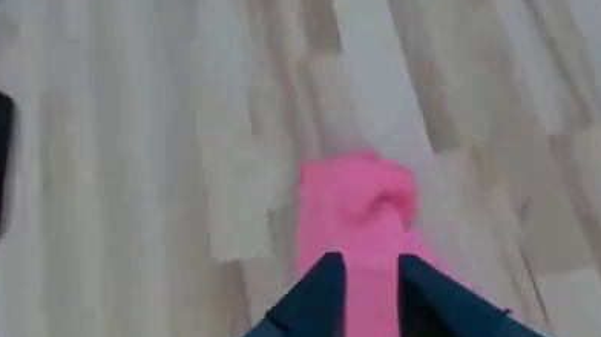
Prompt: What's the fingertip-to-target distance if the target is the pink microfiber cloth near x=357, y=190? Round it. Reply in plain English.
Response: The pink microfiber cloth lies roughly 21 cm from the fingertips.

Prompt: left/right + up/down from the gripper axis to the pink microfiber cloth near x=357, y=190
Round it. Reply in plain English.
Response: In the tool frame, pointing the fingers straight at the pink microfiber cloth near x=357, y=190 calls for a shift of 1 cm right and 5 cm down.

